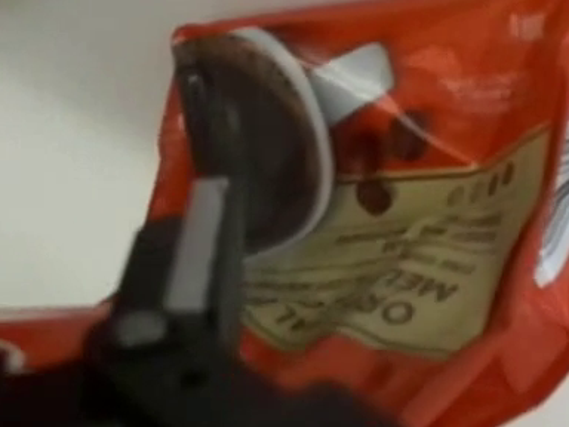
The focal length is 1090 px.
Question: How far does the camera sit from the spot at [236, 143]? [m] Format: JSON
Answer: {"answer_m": 0.235}

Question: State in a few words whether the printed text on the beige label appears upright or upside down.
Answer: Roughly upside down

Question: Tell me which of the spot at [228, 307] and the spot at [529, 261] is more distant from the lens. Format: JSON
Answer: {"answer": "spot at [529, 261]"}

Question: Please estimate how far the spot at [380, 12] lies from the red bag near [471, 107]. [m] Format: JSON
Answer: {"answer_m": 0.030}

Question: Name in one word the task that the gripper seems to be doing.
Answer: Grasping

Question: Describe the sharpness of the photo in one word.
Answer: Blurry

